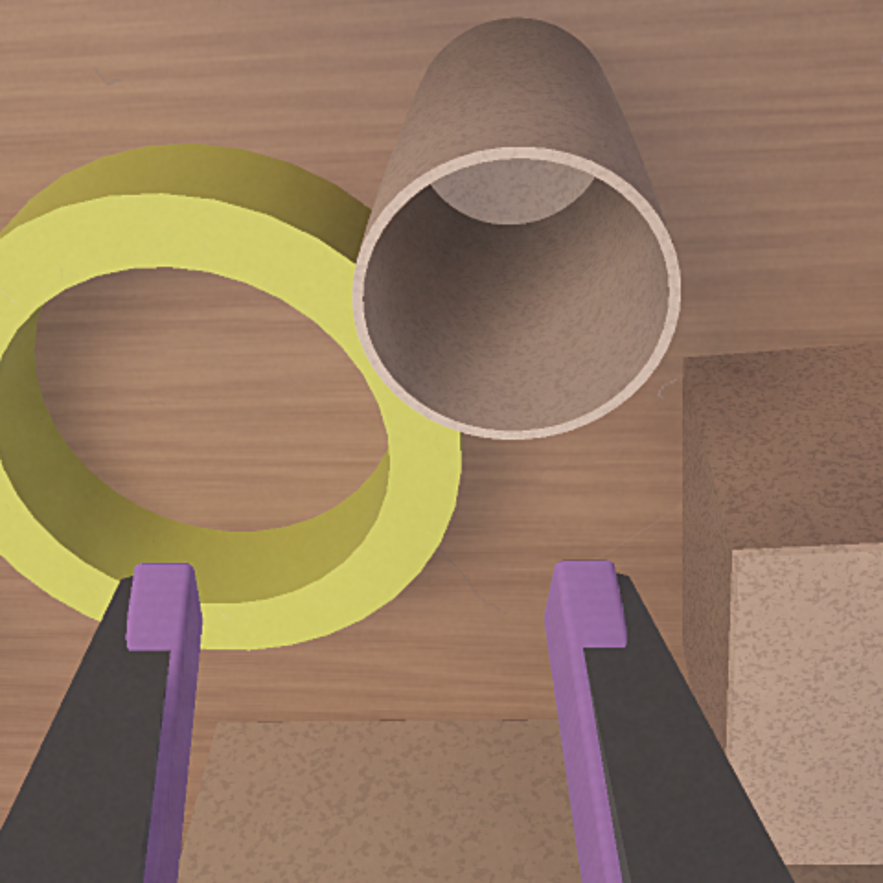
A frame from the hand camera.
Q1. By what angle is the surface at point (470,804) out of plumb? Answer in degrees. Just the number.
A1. 0

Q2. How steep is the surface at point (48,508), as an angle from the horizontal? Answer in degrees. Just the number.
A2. 90

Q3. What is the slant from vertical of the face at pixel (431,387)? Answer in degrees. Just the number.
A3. 1

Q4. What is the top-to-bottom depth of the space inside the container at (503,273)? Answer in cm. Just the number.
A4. 6

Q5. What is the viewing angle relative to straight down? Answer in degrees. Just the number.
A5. 34

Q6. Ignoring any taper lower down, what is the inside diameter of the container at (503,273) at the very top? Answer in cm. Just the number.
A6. 4

